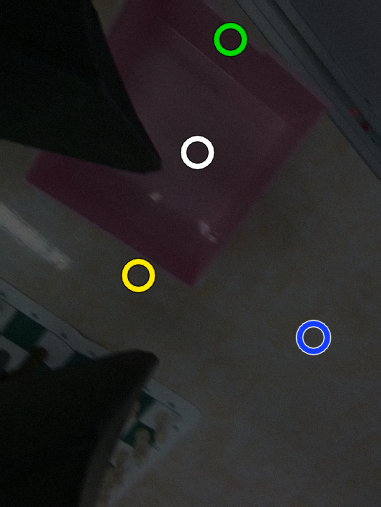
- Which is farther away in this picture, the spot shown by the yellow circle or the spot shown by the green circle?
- the spot shown by the yellow circle
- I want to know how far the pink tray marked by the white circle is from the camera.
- 282 mm
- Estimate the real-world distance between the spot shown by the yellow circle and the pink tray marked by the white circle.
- 135 mm
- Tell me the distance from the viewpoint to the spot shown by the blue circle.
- 346 mm
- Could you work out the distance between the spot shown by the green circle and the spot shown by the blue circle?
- 297 mm
